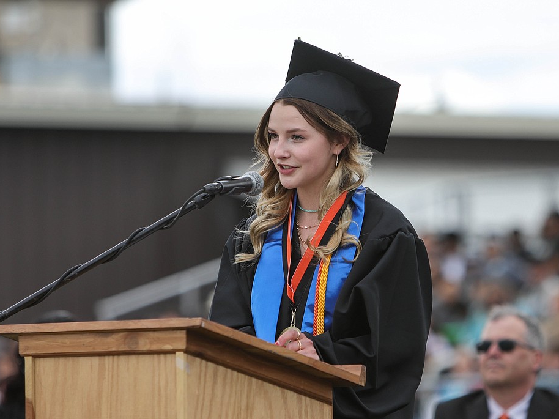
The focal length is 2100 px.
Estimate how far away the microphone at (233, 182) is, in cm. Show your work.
Opposite edges: (204, 185), (263, 185)
True span parallel to the image plane ≈ 17.1 cm
Apparent span = 263 - 204 = 59 px
Distance = focal length × true span / apparent span = 2100 × 17.1 / 59 = 608.6 cm
